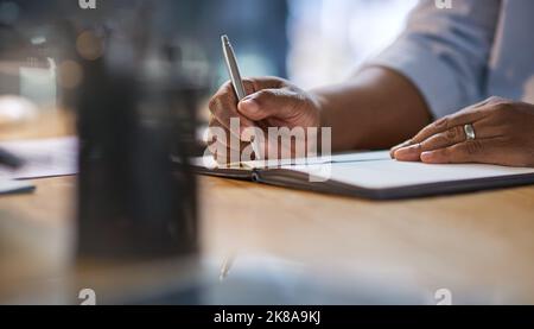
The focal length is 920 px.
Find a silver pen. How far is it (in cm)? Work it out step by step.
Pixel: (236, 80)
Edges: (223, 35), (259, 159)
Size in the image = sqrt((259 - 223)**2 + (159 - 35)**2) = 129 px
Real size ~ 11.9 cm
Distance = focal length * real size / size in the image = 920 * 11.9 / 129 = 84.9 cm
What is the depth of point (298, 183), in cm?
73.0
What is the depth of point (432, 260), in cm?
60.3
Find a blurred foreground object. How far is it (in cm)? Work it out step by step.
Pixel: (133, 160)
Edges: (124, 44), (142, 258)
Size in the image = sqrt((142 - 124)**2 + (258 - 44)**2) = 215 px
Real size ~ 16.6 cm
Distance = focal length * real size / size in the image = 920 * 16.6 / 215 = 71.0 cm
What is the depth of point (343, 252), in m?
0.612
